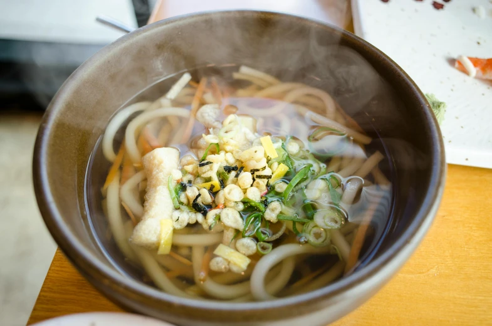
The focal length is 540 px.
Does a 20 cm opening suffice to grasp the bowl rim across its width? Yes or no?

yes

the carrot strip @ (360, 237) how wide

about 0.5 cm

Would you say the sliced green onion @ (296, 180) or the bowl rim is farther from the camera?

the sliced green onion

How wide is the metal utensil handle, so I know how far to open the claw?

about 0.5 cm

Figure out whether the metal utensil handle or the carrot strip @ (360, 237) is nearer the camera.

the carrot strip

